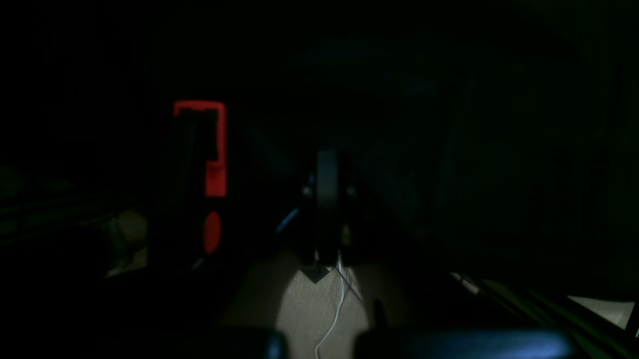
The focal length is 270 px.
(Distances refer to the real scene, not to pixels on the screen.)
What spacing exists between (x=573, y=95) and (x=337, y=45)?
151mm

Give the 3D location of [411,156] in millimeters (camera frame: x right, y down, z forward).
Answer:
(54, -16, 170)

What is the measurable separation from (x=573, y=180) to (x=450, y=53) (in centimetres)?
11.5

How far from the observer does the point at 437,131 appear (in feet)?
0.554

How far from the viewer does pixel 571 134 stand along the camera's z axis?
17.0 cm

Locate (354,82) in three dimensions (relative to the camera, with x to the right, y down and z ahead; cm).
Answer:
(1.8, -6.1, 16.6)

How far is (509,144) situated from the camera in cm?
17.0

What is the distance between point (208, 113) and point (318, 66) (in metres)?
0.071

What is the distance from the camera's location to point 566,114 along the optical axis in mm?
169

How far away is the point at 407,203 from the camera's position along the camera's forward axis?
0.172 metres

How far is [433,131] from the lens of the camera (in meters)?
0.169

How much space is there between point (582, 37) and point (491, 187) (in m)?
0.107

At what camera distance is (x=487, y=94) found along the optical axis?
0.167m

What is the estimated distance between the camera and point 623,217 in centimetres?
17.8

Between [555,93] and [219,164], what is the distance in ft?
0.696

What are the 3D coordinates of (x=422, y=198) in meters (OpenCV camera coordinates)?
(0.062, 0.010, 0.172)

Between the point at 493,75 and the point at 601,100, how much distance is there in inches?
2.83

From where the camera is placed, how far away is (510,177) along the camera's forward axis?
17.3 cm
